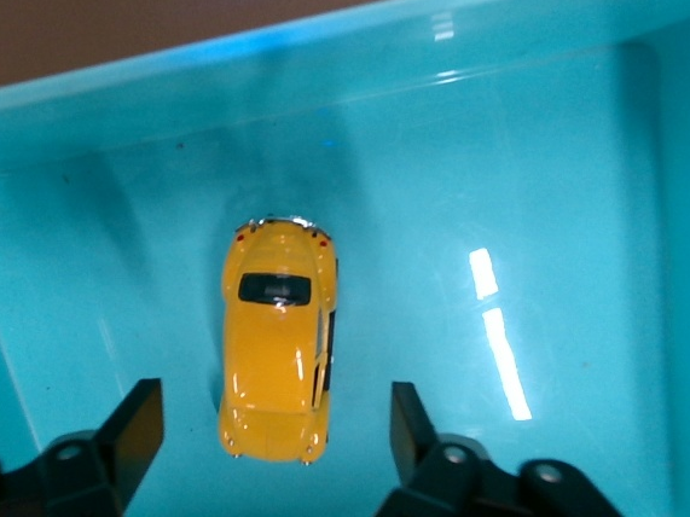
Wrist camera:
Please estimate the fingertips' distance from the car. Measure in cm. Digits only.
2.1
